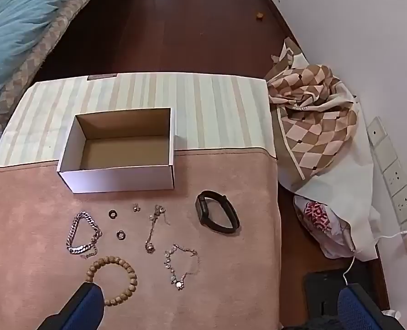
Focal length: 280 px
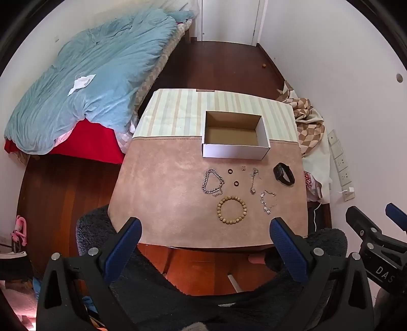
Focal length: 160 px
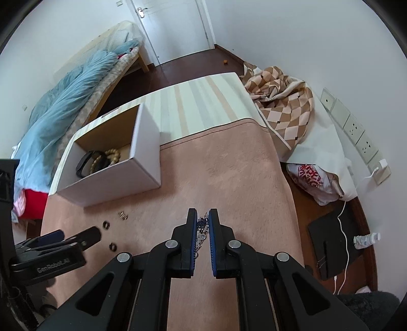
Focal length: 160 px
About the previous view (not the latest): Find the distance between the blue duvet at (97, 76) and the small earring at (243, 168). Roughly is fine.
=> Around 62 cm, point to point.
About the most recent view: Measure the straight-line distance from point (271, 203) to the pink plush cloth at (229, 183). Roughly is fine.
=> It comes to 6 cm.
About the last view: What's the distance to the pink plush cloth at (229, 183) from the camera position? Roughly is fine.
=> Approximately 19 cm.
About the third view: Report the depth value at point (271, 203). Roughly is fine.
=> Point (271, 203) sits about 17 cm away.
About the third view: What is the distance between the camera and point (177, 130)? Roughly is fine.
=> The depth is 27 cm.
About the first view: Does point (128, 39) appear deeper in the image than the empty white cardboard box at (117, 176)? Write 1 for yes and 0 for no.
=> 1
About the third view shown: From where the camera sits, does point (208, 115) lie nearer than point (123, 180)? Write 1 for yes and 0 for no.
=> 0
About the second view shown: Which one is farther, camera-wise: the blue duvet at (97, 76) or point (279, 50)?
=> Point (279, 50) is further away.
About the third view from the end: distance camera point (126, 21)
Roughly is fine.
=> Looks like 166 cm.
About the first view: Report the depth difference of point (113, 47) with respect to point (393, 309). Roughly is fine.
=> It's 83 cm deeper.
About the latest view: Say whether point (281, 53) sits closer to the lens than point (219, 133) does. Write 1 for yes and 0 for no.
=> 0
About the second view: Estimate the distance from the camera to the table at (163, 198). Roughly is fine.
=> Estimated at 40 cm.
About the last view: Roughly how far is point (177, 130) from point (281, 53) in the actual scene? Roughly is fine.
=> I'd say 84 cm.
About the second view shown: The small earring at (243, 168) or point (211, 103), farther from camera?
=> Point (211, 103) is further away.
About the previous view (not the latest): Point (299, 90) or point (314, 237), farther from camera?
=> Point (299, 90) sits farther back.
